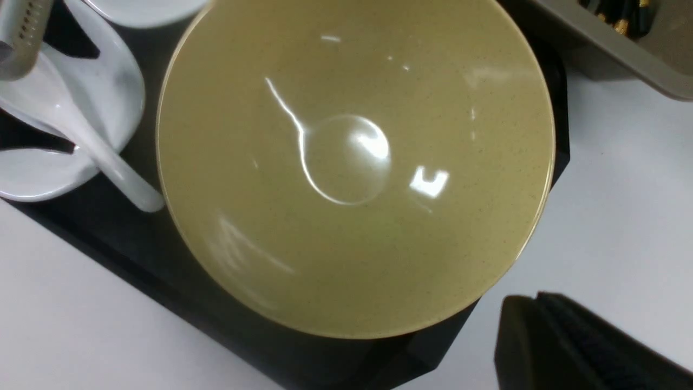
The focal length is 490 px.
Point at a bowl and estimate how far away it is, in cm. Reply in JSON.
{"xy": [351, 161], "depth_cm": 35.2}
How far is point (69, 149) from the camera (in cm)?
29.9
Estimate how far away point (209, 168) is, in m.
0.292
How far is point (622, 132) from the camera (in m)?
0.371
